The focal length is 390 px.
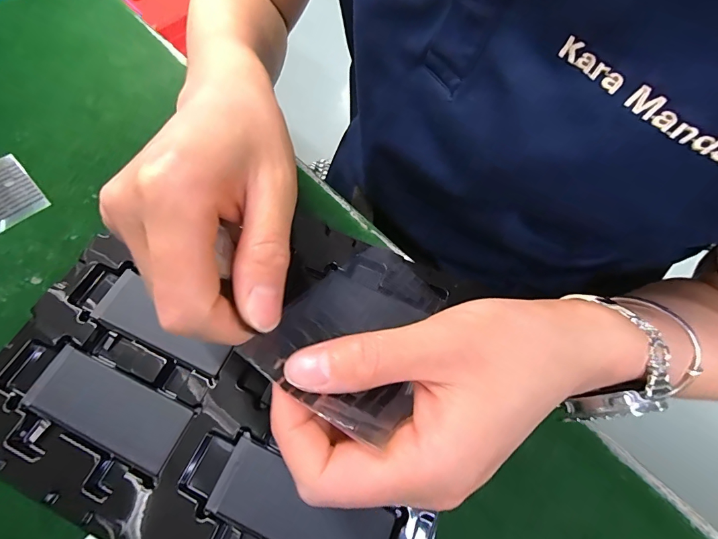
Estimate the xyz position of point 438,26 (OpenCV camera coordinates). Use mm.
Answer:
(40, -123, 193)

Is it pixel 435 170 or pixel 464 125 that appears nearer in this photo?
pixel 464 125

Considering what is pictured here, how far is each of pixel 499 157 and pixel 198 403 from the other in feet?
0.72

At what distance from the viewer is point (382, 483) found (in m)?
0.13

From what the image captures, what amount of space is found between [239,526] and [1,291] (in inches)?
8.77

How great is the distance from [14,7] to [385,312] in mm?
509

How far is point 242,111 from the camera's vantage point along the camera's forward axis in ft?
0.50

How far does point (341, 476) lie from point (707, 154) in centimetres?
17.4

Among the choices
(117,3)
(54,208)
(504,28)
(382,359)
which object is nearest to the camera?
(382,359)

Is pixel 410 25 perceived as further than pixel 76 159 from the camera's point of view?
No

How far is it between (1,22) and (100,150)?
0.23 metres

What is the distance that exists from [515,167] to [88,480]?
0.909 ft

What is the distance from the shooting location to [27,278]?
0.865 ft

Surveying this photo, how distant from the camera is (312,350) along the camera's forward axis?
5.63 inches

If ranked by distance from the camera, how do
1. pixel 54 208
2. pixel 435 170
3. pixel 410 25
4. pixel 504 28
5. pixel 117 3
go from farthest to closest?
pixel 117 3 → pixel 54 208 → pixel 435 170 → pixel 410 25 → pixel 504 28

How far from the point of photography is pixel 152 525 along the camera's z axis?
202 millimetres

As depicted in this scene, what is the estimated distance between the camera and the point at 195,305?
12.3 cm

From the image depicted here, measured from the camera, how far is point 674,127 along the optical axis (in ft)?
0.47

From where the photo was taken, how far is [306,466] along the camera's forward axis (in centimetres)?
12.7

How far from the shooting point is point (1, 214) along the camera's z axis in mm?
284

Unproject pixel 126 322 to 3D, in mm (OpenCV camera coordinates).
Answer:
(-153, 35, 250)

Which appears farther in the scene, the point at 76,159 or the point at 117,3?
the point at 117,3

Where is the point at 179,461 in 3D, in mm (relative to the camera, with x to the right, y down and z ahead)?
(-99, 106, 213)
